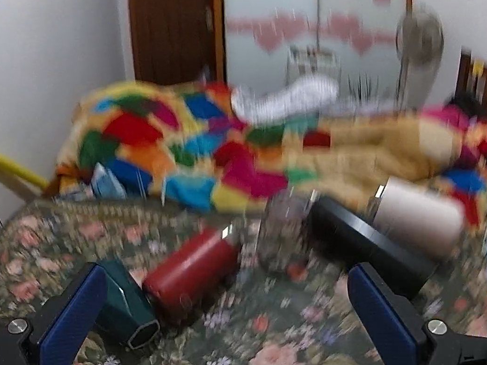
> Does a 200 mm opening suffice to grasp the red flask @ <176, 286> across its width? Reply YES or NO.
YES
